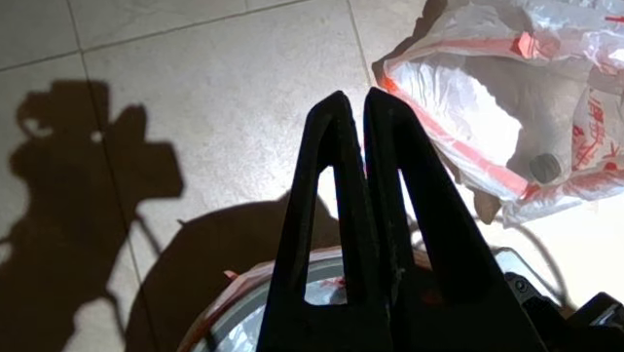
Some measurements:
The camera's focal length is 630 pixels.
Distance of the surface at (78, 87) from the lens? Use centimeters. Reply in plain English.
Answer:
The depth of the surface at (78, 87) is 68.1 centimeters.
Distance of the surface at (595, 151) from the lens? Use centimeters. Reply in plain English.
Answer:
The z-distance from the camera to the surface at (595, 151) is 60.5 centimeters.
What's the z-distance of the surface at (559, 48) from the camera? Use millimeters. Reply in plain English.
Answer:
The range from the camera to the surface at (559, 48) is 490 millimeters.
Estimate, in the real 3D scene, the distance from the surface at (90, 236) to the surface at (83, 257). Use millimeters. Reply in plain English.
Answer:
The vector from the surface at (90, 236) to the surface at (83, 257) has a length of 24 millimeters.
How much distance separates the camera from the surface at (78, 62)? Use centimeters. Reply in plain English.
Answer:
The z-distance from the camera to the surface at (78, 62) is 68.1 centimeters.
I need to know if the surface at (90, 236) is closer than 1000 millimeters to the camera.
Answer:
yes
